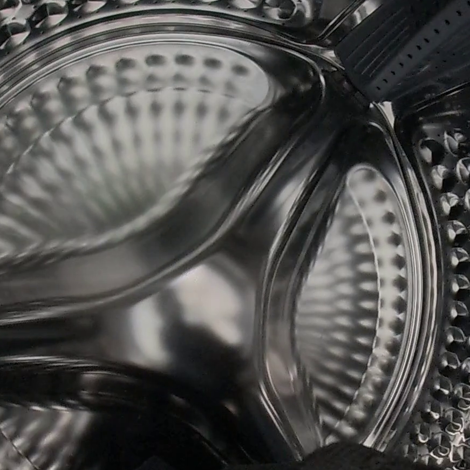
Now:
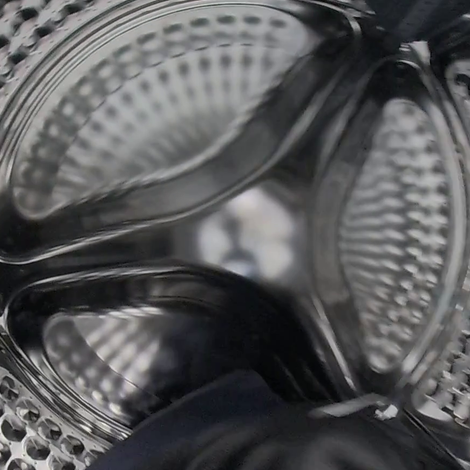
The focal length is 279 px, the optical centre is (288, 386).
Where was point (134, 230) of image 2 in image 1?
[63, 311]
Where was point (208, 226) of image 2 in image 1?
[146, 305]
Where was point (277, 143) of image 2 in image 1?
[229, 209]
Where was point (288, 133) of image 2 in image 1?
[242, 197]
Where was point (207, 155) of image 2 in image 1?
[151, 215]
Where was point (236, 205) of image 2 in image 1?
[178, 283]
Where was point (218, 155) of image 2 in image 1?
[163, 217]
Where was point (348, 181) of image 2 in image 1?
[304, 252]
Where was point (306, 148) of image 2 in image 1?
[258, 214]
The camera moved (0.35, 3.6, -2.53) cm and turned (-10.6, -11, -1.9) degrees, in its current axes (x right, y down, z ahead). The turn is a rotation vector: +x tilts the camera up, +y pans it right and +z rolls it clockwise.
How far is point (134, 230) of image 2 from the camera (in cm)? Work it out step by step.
Match in image 1: (63, 311)
Lens distortion: too large to triangulate
Depth by eye ≈ 17.9 cm
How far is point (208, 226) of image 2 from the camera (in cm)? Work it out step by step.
Match in image 1: (146, 305)
Lens distortion: too large to triangulate
Depth by eye ≈ 18.7 cm
